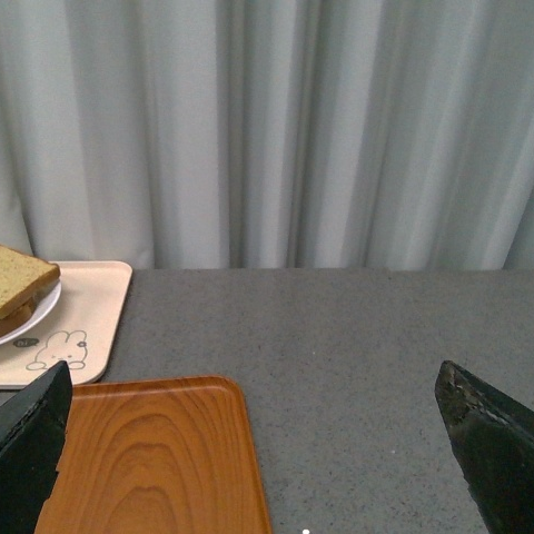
Which way, and how far, should the hand shift sideways to be centered on the wood-grain tray @ (159, 458), in cm? Answer in JSON. Use signs: + is left.
Answer: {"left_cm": 5.4}
tcp to the wood-grain tray @ (159, 458) along the approach axis, how far
I need it in cm. Answer in JSON.
Answer: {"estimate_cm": 19.0}
How far do you have to raise or lower the gripper, in its own frame, to point straight at the wood-grain tray @ (159, 458), in cm? Answer in JSON. Count up as positive.
Answer: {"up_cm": -28.3}
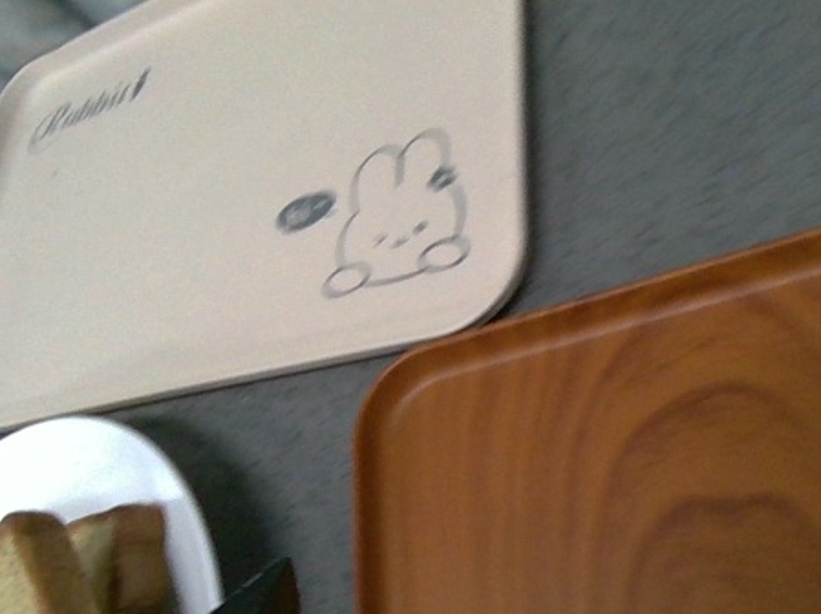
Which way, and how far, should the hand shift sideways to be centered on the beige tray @ (262, 176), in cm? Answer in JSON. Positive means left.
Answer: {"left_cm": 12.7}
tcp to the beige tray @ (262, 176) along the approach axis, how far
I need it in cm. Answer in JSON.
Answer: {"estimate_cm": 28.7}
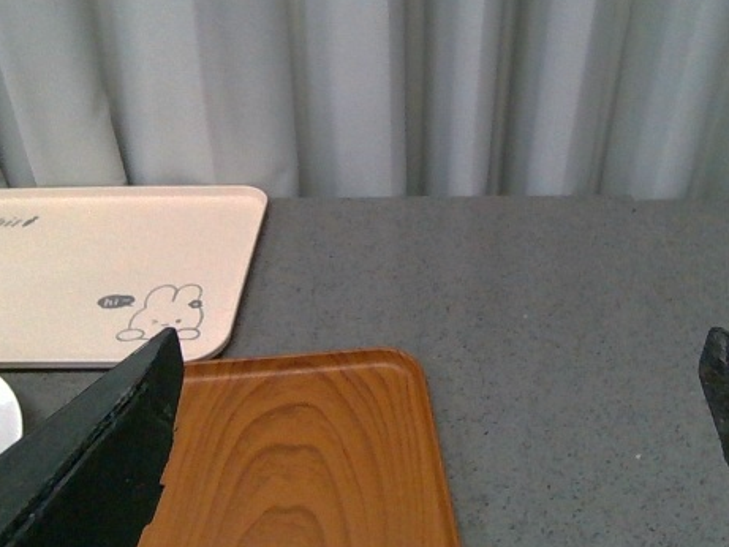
Which way, and how far, should the hand shift sideways to be centered on the wood-grain tray @ (304, 467), in cm? Answer in JSON. Count left as positive.
Answer: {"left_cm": 5.6}
tcp to the wood-grain tray @ (304, 467) along the approach axis, how far
I need it in cm. Answer in JSON.
Answer: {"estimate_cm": 19.0}
